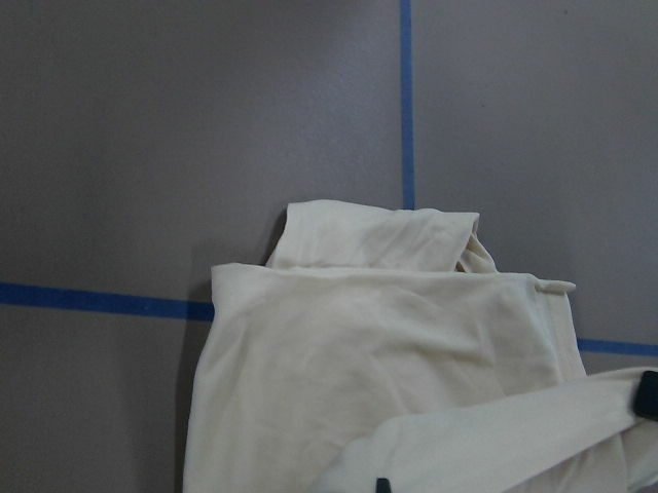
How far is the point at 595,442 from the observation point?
23.5 cm

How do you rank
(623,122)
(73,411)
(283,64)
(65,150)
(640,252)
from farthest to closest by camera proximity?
1. (623,122)
2. (640,252)
3. (283,64)
4. (65,150)
5. (73,411)

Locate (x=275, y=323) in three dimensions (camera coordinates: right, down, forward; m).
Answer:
(-0.031, 0.041, 0.268)

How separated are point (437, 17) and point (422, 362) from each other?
279mm

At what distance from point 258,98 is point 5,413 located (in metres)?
0.22

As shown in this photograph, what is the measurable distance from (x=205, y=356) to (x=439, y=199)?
20.4 centimetres

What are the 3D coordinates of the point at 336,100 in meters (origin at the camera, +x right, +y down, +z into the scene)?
(0.005, -0.105, 0.336)

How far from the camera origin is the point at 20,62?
25.7cm

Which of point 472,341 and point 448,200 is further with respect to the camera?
point 448,200

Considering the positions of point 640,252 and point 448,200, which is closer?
point 448,200

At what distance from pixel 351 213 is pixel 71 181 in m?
0.16

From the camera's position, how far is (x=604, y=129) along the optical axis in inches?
17.82

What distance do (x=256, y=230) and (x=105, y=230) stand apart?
83mm

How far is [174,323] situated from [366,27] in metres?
0.26

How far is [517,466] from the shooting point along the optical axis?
22.2 centimetres

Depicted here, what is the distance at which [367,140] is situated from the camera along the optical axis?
339 mm

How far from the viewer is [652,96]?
0.50m

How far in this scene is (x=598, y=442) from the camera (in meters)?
0.25

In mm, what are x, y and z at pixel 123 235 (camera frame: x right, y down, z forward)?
(-111, -7, 258)

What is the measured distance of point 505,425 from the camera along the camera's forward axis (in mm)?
240

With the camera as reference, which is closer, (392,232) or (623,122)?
(392,232)

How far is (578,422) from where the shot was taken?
24.0 centimetres

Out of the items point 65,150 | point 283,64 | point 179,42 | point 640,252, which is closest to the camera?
point 65,150
